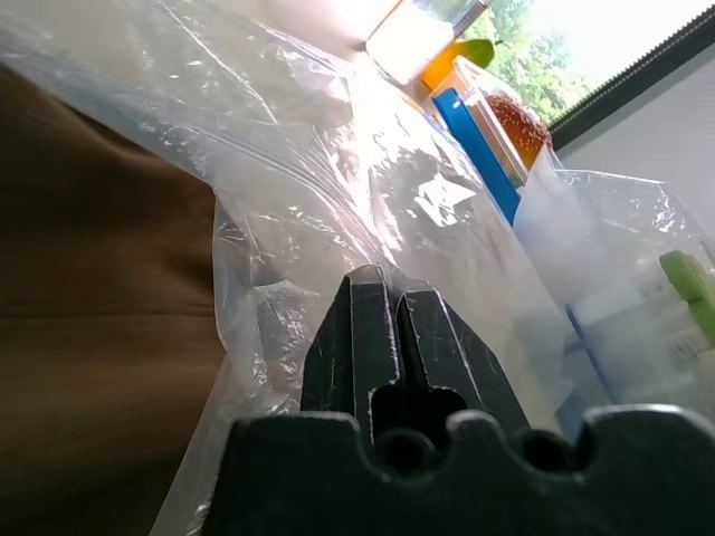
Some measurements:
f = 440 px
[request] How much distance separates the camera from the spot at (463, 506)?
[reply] The spot at (463, 506) sits about 0.05m away.
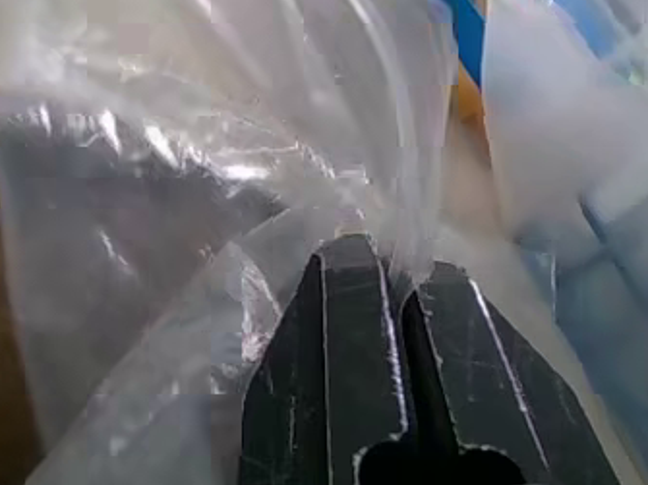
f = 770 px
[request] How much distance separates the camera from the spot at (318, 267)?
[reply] The spot at (318, 267) sits about 0.09m away.
